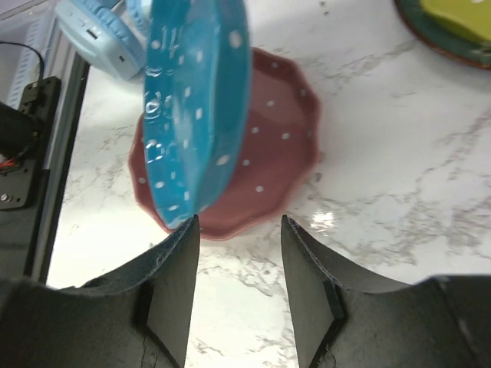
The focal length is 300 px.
In the pointing direction, the distance still to close between the jaws and the teal plate at pixel column 453, row 46 is 146 millimetres.
For alignment with the teal plate at pixel column 453, row 46, the direction of travel is right.
The pink plate at pixel column 278, row 156 is located 131 millimetres from the end effector's fingertips.
